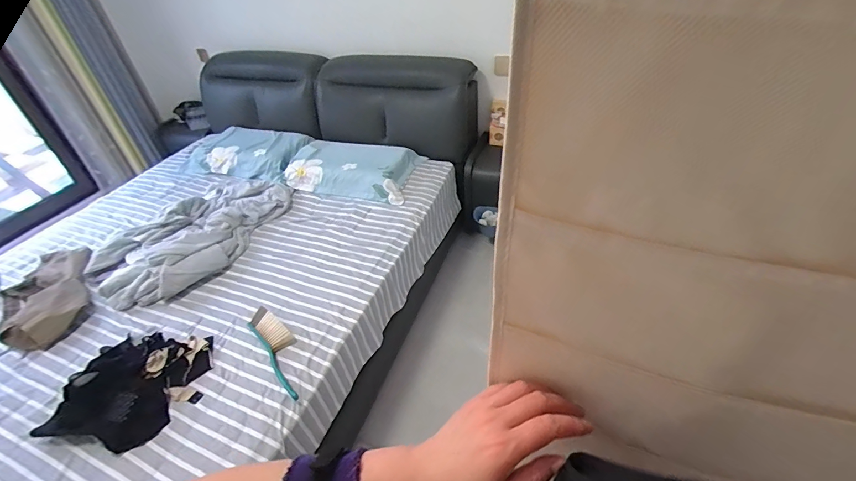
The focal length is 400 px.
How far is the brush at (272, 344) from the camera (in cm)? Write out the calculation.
Opposite edges: (253, 316), (298, 398)
Actual size across the view ≈ 30.5 cm
Size in the image = sqrt((298 - 253)^2 + (398 - 316)^2) = 94 px
Distance = focal length * actual size / size in the image = 400 * 30.5 / 94 = 129.8 cm
